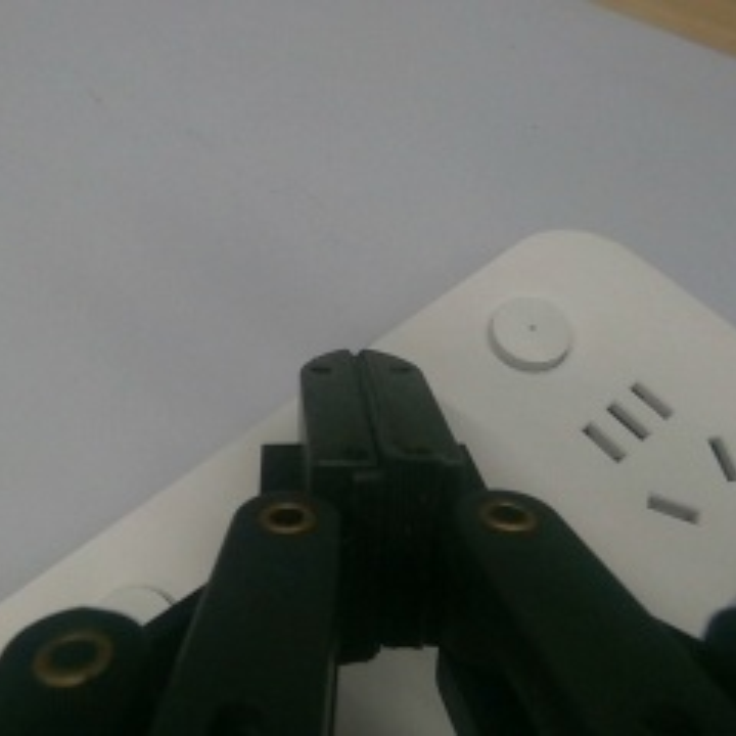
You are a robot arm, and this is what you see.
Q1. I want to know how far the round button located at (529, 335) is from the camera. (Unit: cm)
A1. The camera is 11.7 cm from the round button located at (529, 335).

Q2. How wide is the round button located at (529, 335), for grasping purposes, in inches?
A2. That'd be about 0.6 in.

